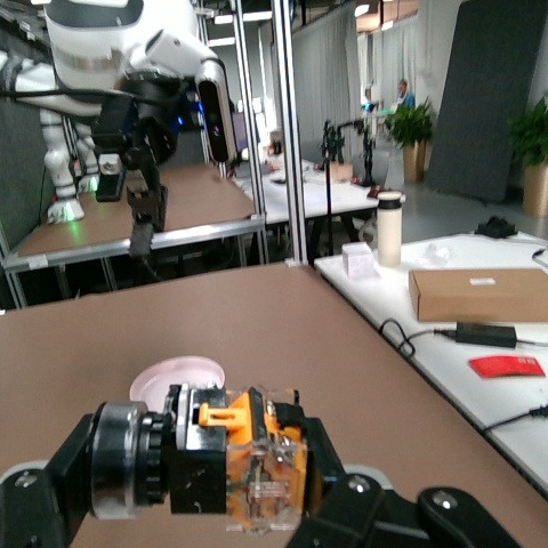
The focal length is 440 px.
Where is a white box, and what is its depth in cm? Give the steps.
Position in the image: (359, 257)
Edges: (344, 262), (374, 257)
Apparent size = √((374 - 344)² + (262 - 257)²) = 30 px
Actual size ≈ 8.6 cm
Distance from the camera = focal length × actual size / apparent size = 440 × 8.6 / 30 = 126.1 cm
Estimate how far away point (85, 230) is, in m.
2.197
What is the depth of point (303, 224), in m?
1.390
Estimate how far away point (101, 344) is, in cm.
107.9
